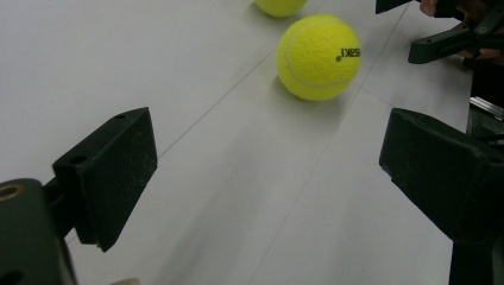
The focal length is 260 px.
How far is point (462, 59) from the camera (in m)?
0.33
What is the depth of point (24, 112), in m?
0.17
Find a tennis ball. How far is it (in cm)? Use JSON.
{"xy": [319, 46], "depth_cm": 17.9}
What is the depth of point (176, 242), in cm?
14.3
